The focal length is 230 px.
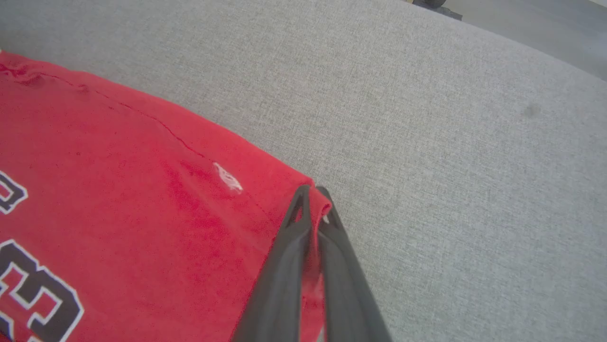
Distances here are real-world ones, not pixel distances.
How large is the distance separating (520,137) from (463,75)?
0.069 m

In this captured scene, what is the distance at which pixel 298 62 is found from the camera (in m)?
0.195

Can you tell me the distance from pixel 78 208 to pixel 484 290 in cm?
28.0

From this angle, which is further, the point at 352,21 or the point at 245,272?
the point at 352,21

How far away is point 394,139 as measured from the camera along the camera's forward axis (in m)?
0.178

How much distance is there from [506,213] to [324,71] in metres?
0.174

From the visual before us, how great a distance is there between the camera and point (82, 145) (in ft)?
0.546

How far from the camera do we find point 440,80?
0.198 metres

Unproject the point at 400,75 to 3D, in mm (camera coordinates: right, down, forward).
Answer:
(82, -79, 197)

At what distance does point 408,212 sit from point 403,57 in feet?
0.443

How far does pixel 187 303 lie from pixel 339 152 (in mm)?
141

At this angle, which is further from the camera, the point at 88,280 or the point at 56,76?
the point at 56,76

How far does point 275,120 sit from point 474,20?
830 millimetres

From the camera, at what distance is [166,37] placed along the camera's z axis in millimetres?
197

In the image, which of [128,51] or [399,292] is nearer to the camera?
[399,292]

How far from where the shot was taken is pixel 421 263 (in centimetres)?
15.3

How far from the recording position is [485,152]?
17.9 centimetres

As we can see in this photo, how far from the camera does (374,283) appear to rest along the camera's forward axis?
149 mm

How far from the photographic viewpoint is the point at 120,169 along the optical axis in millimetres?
163

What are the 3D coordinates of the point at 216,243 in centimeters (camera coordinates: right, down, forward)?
(-5.7, 4.9, 15.2)

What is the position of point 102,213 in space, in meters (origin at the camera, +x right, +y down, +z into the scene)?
(-0.137, 0.031, 0.155)
